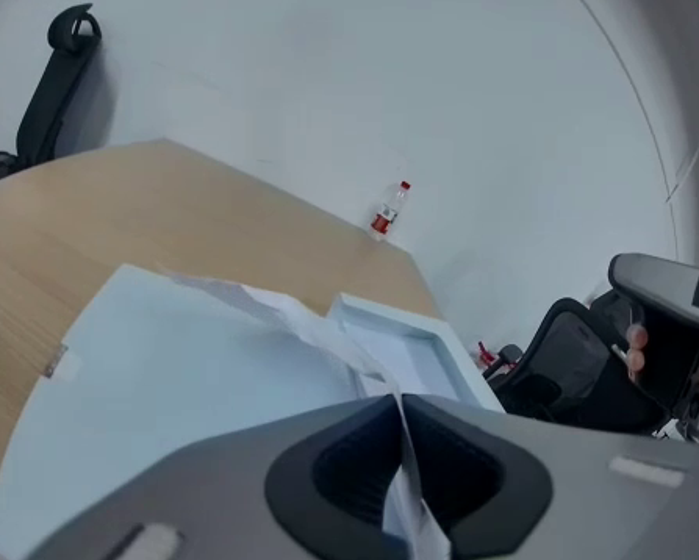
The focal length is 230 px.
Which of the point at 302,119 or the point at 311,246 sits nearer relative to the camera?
the point at 311,246

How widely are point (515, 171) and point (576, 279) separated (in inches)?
35.71

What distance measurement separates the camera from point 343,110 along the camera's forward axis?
65.7 centimetres

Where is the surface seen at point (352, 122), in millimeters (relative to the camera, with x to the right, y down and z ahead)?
(-8, -498, 677)

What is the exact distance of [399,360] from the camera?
1.156ft

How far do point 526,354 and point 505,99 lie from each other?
36.90 inches

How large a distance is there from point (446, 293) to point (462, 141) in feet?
2.17

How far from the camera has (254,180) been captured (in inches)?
29.03

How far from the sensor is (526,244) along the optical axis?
91.2 centimetres

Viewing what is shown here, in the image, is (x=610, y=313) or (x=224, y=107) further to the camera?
(x=224, y=107)

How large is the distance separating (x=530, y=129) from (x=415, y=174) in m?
0.51

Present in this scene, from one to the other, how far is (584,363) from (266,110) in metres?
1.26

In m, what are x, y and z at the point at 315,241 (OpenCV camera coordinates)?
(-0.088, -0.096, 0.602)

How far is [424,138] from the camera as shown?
69.8 cm

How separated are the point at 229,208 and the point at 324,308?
33.2 cm

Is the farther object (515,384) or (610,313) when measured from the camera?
(515,384)

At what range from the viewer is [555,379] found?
56.0cm

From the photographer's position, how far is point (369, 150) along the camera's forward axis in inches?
28.59

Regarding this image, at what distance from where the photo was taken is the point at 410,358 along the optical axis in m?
0.36

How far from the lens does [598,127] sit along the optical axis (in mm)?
581

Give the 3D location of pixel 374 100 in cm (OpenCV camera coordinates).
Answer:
(5.5, -56.3, 63.9)
